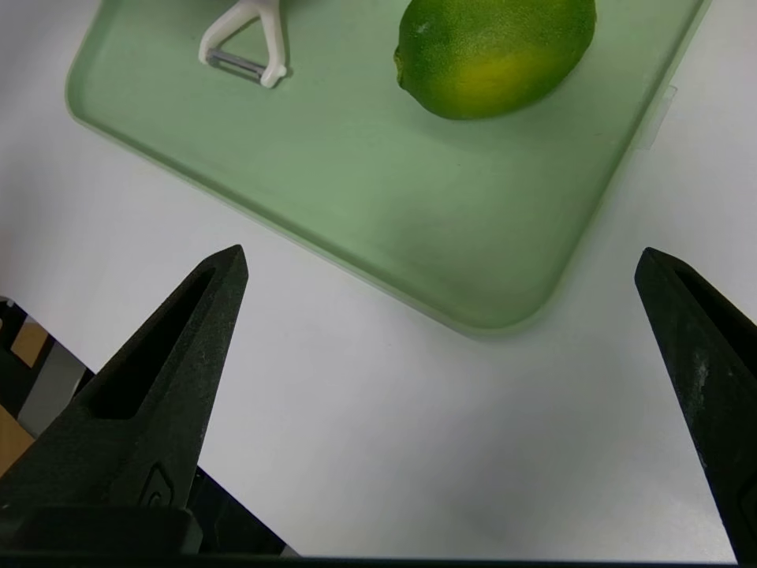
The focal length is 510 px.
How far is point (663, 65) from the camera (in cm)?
22.8
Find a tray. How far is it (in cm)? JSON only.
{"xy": [441, 203], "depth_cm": 25.9}
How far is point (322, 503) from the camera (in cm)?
26.2
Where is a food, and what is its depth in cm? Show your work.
Location: (487, 52)
Edge pixels: (394, 59), (579, 59)
Apparent size = 579 - 394 = 185 px
True size ≈ 7.9 cm
Distance = focal length · true size / apparent size = 510 · 7.9 / 185 = 21.8 cm
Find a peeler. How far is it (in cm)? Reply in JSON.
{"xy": [266, 73], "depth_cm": 30.8}
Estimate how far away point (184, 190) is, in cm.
32.8
